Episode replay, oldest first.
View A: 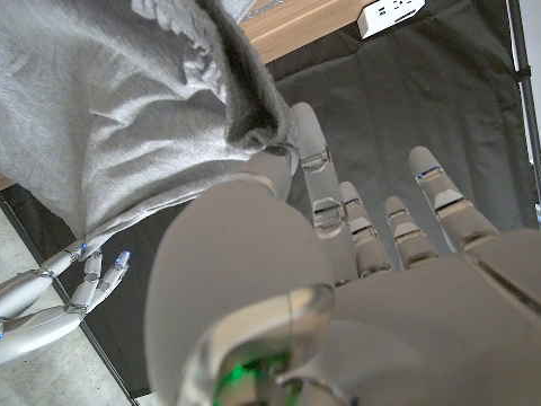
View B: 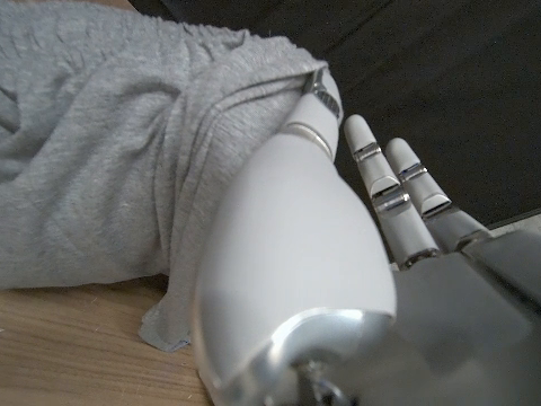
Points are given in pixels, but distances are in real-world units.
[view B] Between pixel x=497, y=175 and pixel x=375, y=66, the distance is 479 millimetres.
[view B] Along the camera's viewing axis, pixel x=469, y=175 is 634 millimetres out.
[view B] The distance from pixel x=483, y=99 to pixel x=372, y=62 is 265 millimetres.
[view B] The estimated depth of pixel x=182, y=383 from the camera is 319 millimetres.
